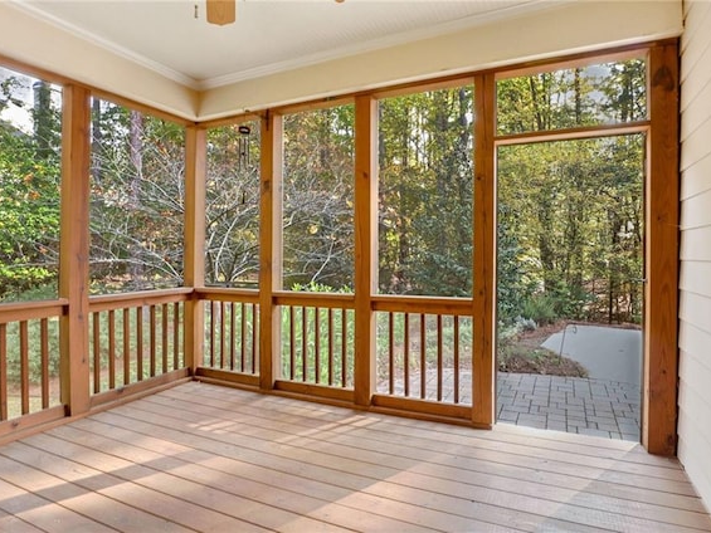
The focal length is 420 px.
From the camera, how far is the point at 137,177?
3753 mm

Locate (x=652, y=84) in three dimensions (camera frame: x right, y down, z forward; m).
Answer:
(1.73, -1.06, 2.44)

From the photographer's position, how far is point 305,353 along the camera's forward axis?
3.62m

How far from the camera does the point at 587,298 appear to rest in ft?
8.92

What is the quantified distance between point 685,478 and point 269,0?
11.5 feet

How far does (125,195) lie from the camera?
3.64 m

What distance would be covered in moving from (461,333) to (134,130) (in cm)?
326

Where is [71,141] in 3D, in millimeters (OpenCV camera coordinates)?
(-1996, -878, 2958)

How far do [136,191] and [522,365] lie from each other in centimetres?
347

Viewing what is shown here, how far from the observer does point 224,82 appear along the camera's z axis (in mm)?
3709

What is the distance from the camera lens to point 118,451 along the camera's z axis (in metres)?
2.46

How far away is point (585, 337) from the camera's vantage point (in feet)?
8.97

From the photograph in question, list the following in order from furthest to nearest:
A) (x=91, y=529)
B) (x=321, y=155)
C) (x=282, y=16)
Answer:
(x=321, y=155) → (x=282, y=16) → (x=91, y=529)

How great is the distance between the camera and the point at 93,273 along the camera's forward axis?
3257 millimetres

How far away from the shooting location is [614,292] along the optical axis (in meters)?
2.67

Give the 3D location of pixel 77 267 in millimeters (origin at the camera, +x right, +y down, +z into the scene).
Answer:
(-1984, 5, 3007)

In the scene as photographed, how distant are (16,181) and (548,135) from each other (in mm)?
3500

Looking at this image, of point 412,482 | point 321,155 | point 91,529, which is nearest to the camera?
point 91,529

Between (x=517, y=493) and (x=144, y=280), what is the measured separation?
3.33 meters

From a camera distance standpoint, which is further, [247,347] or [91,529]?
[247,347]

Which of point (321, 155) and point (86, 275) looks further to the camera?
point (321, 155)

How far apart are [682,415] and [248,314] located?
3289 mm
